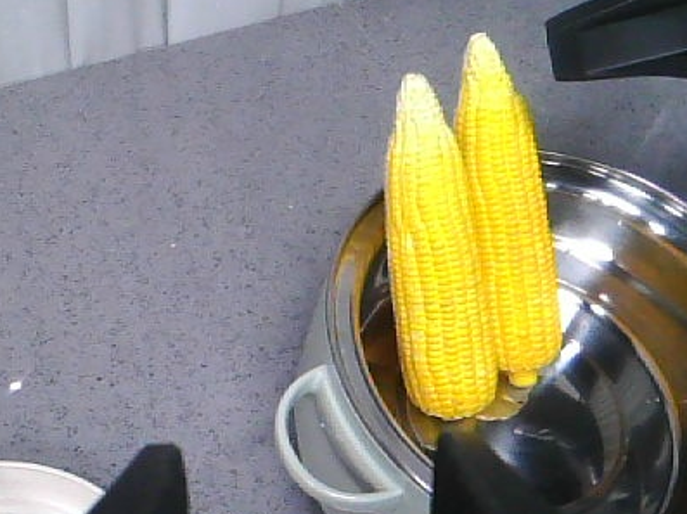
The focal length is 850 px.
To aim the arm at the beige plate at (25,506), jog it 14.6 cm left and 20.1 cm down.
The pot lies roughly 38.9 cm from the fingertips.
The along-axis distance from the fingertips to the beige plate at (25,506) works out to 28.1 cm.
